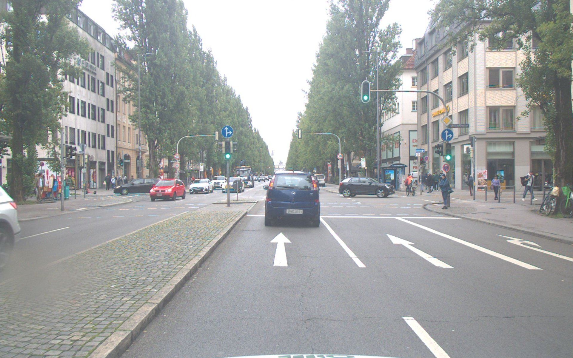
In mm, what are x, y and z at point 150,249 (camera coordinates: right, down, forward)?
(-2654, 1318, 9110)

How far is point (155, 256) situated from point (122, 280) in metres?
2.01

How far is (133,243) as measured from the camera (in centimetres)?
997

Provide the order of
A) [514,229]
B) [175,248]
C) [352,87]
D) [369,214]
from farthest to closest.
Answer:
[352,87]
[369,214]
[514,229]
[175,248]

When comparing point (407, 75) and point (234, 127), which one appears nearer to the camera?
point (234, 127)

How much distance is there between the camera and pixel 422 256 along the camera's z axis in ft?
30.7

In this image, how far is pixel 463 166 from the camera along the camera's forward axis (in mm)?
47552

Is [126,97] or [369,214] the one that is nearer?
[369,214]

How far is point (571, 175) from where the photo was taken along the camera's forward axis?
18.1 metres

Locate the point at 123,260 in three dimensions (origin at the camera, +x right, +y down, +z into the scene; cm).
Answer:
(-271, 131, 779)

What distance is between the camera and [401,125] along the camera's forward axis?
71.0m

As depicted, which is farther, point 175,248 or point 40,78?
point 40,78

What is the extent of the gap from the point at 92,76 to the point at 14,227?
56.3 meters

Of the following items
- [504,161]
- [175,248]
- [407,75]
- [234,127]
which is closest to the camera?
[175,248]

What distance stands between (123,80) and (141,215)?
155ft

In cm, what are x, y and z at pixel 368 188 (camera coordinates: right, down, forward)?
(577, 86, 3596)

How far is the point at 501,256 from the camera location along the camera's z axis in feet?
30.7

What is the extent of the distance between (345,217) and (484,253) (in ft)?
27.7

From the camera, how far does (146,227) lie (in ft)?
46.4

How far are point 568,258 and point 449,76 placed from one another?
44.5m

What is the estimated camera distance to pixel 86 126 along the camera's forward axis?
57.5 m

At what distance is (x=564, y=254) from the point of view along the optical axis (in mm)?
9744

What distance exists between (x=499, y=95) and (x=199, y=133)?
4855cm
